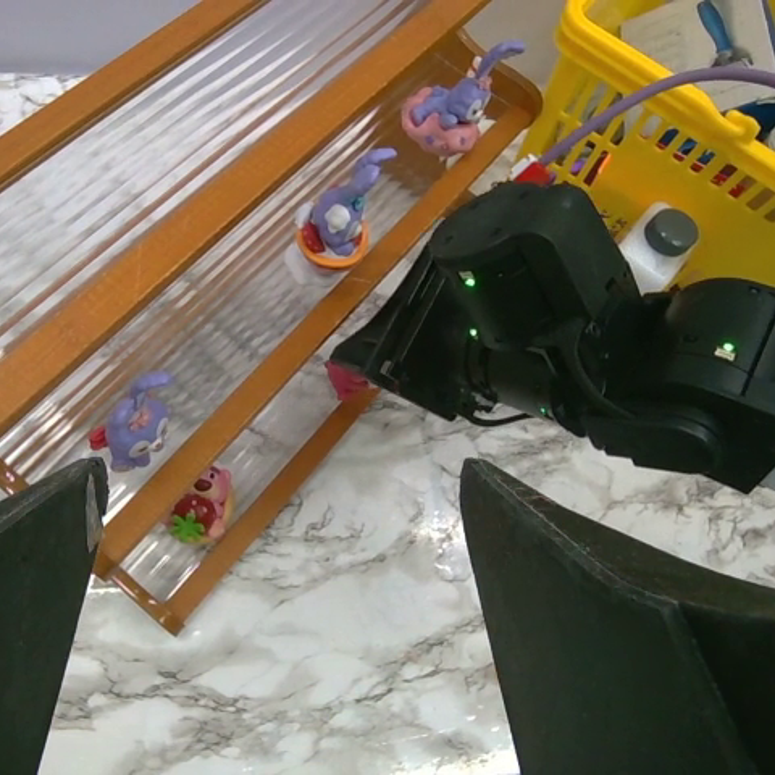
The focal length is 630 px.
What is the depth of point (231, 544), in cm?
49.0
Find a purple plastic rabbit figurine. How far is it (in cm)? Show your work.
Pixel: (338, 213)
Opposite edges: (325, 247), (368, 151)
Apparent size = √((368 - 325)² + (247 - 151)²) = 105 px
Real size ≈ 6.3 cm
Depth = focal length · real size / apparent size = 630 · 6.3 / 105 = 37.8 cm
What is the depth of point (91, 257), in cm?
28.1
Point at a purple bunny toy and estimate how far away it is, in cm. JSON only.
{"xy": [133, 431], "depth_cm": 32.6}
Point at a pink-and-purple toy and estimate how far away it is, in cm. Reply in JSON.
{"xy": [441, 117], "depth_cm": 46.1}
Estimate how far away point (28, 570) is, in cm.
11.0
